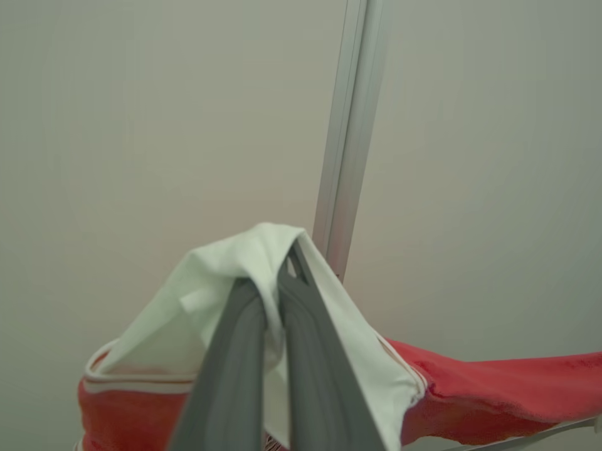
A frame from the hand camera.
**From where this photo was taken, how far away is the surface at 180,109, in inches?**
13.4 inches

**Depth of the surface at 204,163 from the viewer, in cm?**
36.7 centimeters

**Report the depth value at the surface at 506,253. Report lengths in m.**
0.599 meters

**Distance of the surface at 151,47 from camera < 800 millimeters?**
yes

